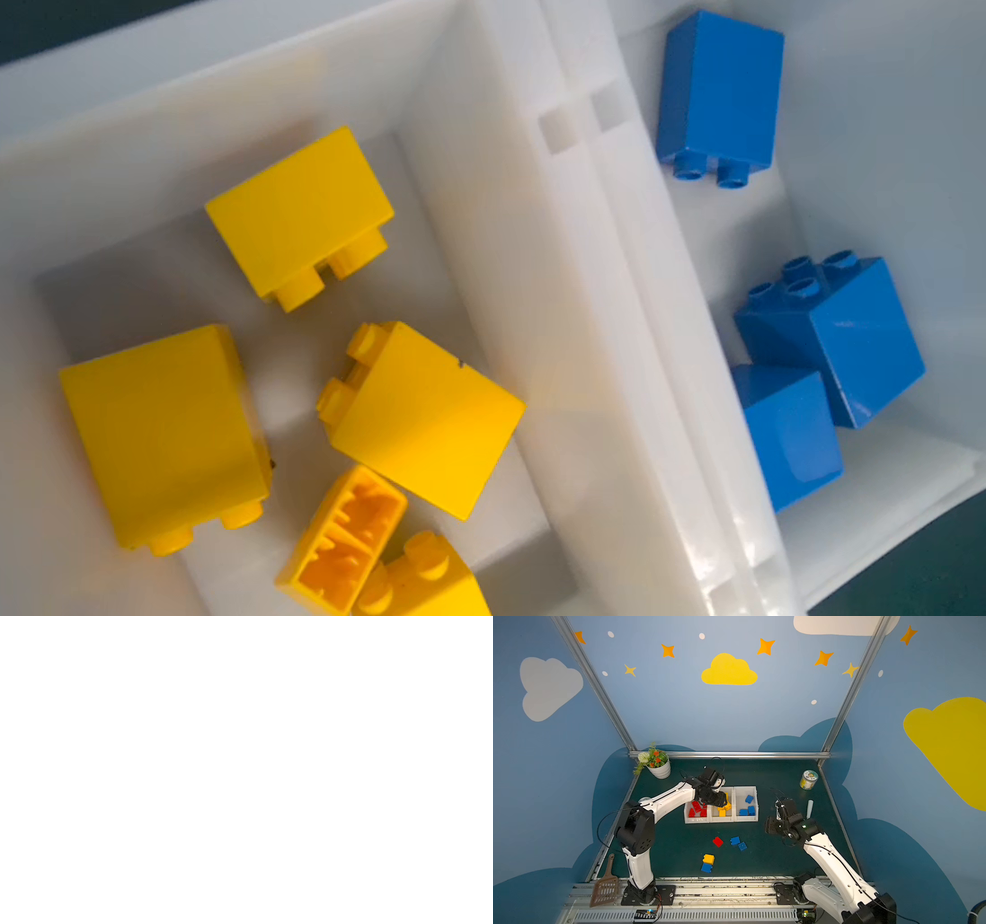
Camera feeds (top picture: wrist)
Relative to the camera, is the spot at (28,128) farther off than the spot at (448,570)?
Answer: nope
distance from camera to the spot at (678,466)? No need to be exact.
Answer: 12 cm
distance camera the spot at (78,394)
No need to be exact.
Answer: 12 cm
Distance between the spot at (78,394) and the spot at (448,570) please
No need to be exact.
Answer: 9 cm
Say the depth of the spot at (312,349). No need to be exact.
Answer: 17 cm
